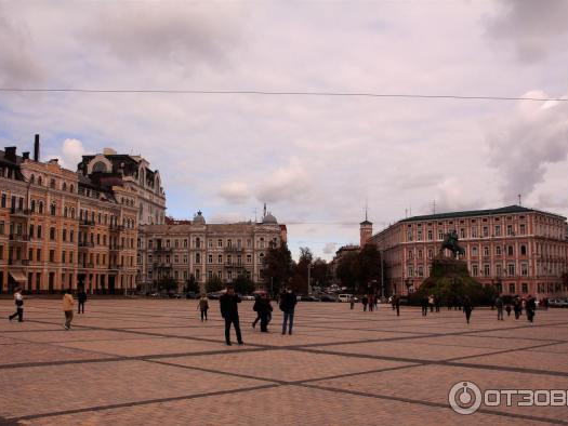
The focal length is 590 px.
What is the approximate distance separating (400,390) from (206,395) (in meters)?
3.39

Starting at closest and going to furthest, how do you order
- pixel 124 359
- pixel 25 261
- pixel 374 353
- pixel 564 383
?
pixel 564 383 → pixel 124 359 → pixel 374 353 → pixel 25 261

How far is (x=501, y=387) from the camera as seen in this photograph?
10872mm

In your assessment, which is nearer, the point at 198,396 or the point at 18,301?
the point at 198,396

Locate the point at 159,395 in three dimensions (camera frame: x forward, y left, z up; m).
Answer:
(9.57, 2.00, -2.94)

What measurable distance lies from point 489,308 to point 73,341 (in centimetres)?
4464

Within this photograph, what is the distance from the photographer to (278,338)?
795 inches

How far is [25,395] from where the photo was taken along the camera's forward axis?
9394 mm

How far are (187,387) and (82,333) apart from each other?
1171 centimetres

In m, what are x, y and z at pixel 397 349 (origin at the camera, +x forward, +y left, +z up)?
(17.16, -3.29, -3.96)

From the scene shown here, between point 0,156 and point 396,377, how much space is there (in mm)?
73845

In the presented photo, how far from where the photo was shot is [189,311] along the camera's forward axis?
4083cm

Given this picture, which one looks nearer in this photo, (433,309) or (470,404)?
(470,404)

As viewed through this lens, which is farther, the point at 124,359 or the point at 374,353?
the point at 374,353

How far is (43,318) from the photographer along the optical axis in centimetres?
2935

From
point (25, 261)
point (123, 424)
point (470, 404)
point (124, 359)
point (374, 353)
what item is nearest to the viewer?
point (123, 424)

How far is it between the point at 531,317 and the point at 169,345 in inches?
919

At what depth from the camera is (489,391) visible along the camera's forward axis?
10.4 meters

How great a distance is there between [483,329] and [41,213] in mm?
64895

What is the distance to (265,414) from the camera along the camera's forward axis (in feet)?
27.5

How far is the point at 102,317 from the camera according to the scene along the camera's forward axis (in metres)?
31.0

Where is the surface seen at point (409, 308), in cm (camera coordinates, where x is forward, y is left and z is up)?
(5437, -1151, -878)

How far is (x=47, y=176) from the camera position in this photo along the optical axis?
7840 cm
